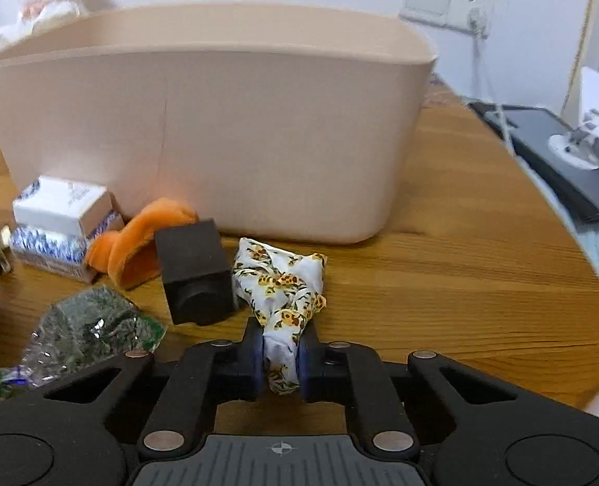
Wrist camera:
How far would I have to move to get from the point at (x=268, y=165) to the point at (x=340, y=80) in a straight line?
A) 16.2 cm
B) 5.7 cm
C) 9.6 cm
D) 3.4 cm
B
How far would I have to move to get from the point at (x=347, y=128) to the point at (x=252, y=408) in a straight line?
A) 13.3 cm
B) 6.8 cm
A
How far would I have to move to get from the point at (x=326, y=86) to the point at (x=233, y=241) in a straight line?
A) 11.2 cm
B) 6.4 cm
A
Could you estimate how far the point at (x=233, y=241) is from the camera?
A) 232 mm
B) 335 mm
A
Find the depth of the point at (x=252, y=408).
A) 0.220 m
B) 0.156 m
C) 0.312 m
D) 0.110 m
B
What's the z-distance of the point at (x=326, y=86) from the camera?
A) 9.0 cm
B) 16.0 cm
B
